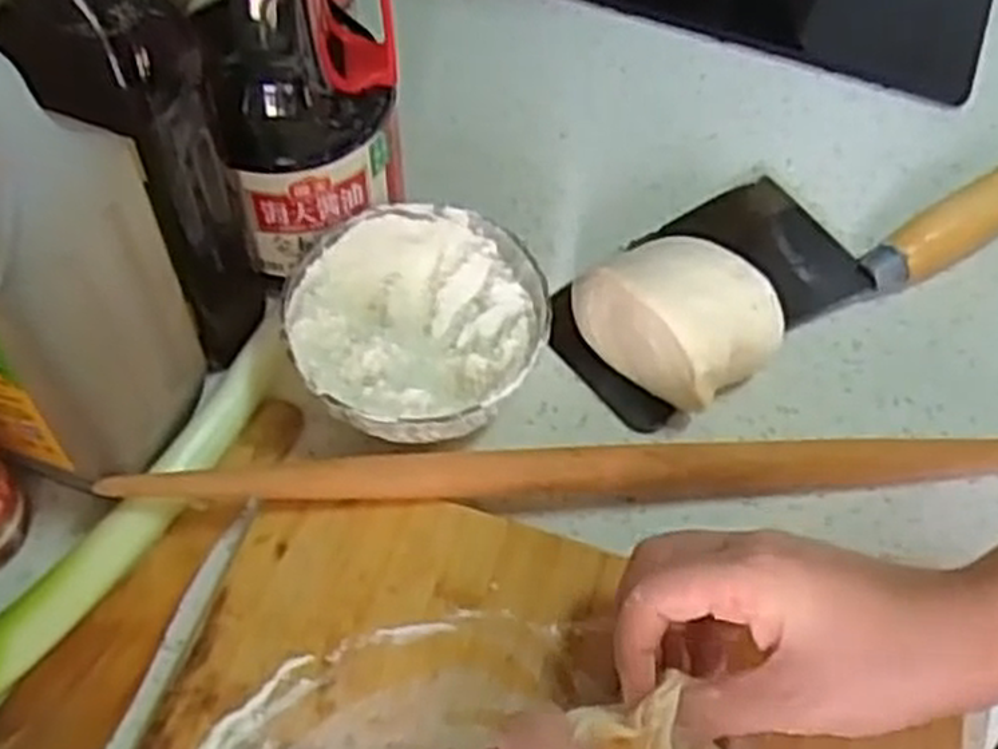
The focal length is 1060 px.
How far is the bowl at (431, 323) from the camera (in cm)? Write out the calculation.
Edges: (282, 323), (550, 323)
Physical span: about 12.4 cm
Apparent span = 550 - 282 = 268 px
Depth = focal length * physical span / apparent span = 1060 * 12.4 / 268 = 49.0 cm
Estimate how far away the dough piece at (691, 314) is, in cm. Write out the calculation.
Edges: (608, 366), (751, 264)
Physical span: about 8.3 cm
Apparent span = sqrt((751 - 608)^2 + (366 - 264)^2) = 176 px
Depth = focal length * physical span / apparent span = 1060 * 8.3 / 176 = 50.0 cm
